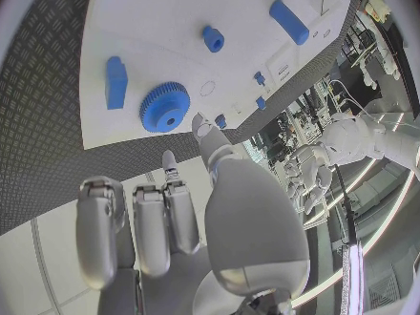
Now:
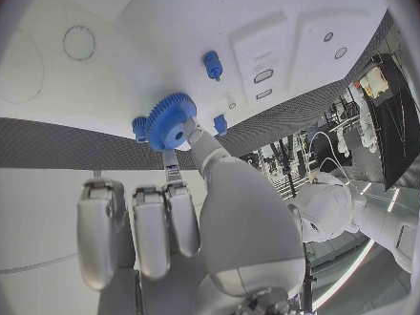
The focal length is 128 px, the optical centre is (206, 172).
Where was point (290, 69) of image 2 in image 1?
[297, 55]
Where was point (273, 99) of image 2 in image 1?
[291, 71]
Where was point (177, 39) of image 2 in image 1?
[245, 71]
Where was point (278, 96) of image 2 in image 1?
[293, 68]
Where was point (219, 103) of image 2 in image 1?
[260, 89]
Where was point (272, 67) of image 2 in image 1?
[287, 61]
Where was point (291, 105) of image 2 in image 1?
[304, 69]
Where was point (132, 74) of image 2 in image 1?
[223, 91]
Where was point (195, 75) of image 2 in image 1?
[250, 82]
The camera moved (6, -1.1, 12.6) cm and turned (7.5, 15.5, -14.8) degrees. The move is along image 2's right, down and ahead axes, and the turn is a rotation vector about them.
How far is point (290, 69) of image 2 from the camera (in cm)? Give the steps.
In image 1: (297, 55)
Lens distortion: too large to triangulate
Estimated depth ≈ 12.0 cm
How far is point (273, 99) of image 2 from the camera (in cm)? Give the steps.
In image 1: (291, 71)
Lens distortion: too large to triangulate
Estimated depth ≈ 18.7 cm
